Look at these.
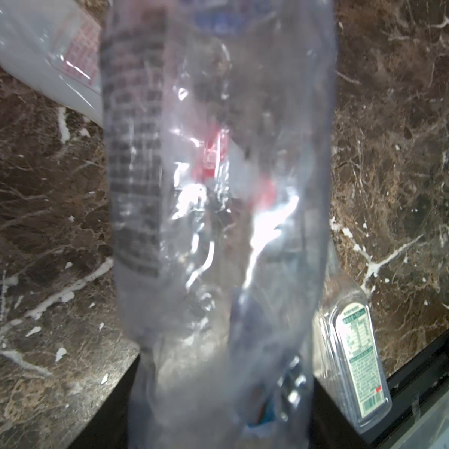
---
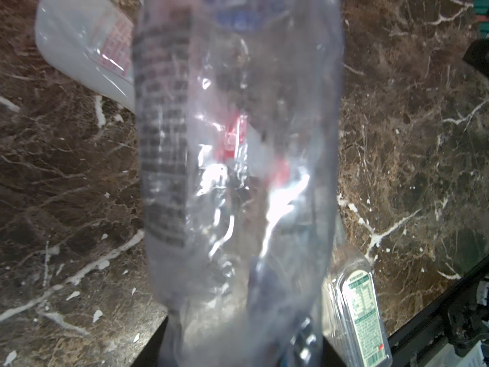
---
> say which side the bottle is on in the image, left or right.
right
